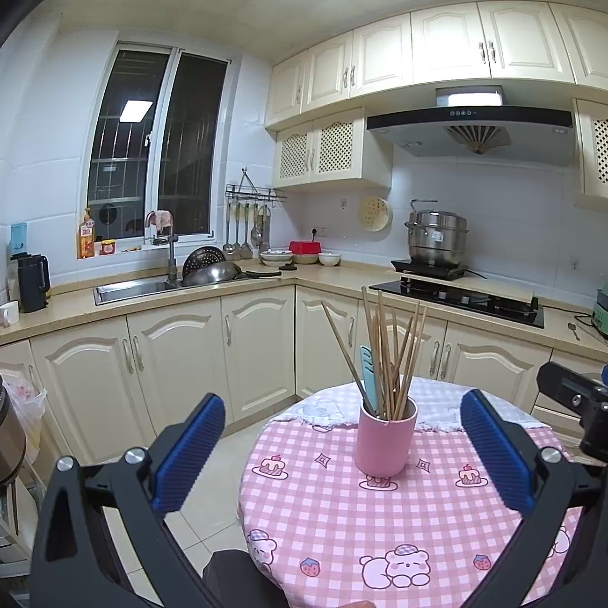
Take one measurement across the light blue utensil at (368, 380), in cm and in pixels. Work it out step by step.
True size ≈ 9.3 cm
Opposite edges: (364, 345), (372, 408)
Size in pixels = √((372 − 364)² + (408 − 345)²) = 64 px
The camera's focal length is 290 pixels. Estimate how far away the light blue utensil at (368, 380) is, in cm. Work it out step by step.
Distance = focal length × true size ÷ size in pixels = 290 × 9.3 ÷ 64 = 42.1 cm
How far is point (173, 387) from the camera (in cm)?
105.4
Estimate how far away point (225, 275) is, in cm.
130.6
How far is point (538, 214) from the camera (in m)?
1.150
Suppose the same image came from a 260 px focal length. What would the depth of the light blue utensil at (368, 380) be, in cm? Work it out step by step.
Distance = focal length × true size ÷ size in pixels = 260 × 9.3 ÷ 64 = 37.8 cm
